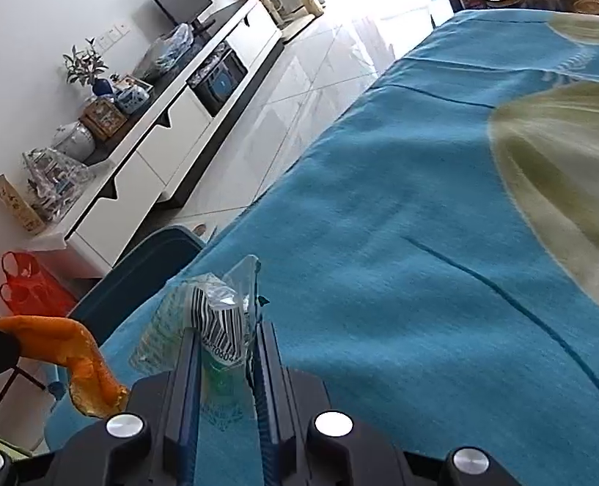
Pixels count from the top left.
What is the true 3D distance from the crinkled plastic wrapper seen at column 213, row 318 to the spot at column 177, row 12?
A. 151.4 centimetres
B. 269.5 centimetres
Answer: B.
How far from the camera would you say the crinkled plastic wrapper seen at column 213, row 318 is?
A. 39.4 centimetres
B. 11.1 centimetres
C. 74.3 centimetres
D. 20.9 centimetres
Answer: B.
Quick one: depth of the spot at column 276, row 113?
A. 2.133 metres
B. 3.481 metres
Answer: A.
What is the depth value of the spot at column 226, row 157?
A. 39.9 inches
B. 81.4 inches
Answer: B.
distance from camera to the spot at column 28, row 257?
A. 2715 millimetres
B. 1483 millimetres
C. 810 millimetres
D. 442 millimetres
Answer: B.
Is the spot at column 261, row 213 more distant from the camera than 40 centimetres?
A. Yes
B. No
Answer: B.
